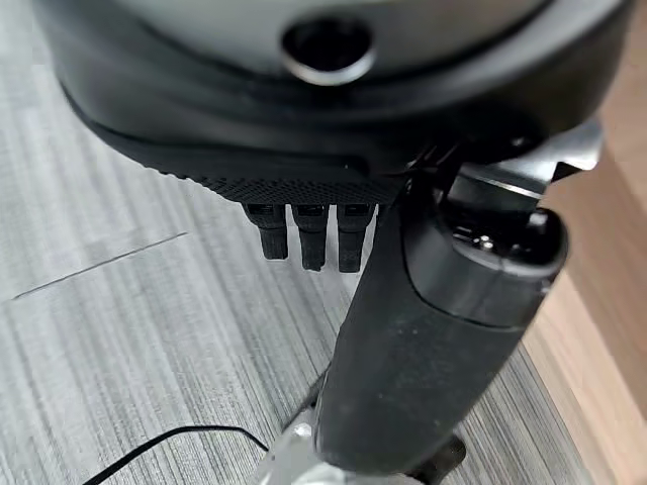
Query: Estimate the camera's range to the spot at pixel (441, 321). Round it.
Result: About 6 centimeters from the camera.
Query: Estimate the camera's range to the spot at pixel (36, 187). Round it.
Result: About 58 centimeters from the camera.
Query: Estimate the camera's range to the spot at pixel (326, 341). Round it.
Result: About 58 centimeters from the camera.
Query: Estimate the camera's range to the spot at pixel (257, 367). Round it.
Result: About 56 centimeters from the camera.
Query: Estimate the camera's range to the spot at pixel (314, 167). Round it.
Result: About 7 centimeters from the camera.
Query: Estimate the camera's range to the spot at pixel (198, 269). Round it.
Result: About 59 centimeters from the camera.
